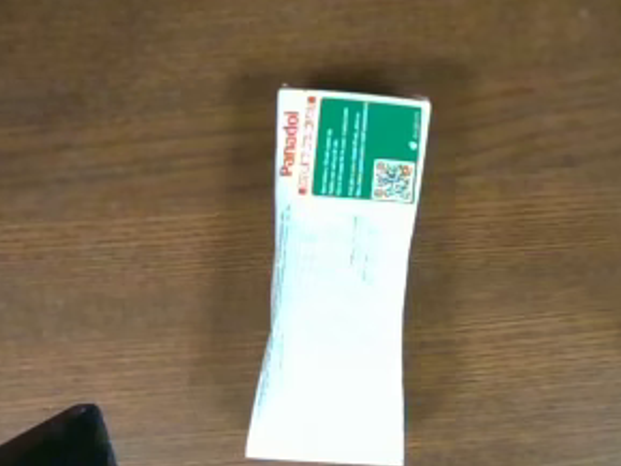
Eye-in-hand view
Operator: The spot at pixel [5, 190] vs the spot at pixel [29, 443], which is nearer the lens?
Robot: the spot at pixel [29, 443]
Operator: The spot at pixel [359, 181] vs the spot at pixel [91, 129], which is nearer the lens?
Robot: the spot at pixel [359, 181]
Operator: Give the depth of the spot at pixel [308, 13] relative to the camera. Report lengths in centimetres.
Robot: 26.6 cm
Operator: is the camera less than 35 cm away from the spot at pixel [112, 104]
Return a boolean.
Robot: true
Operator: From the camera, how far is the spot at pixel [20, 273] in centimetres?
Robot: 27.6 cm
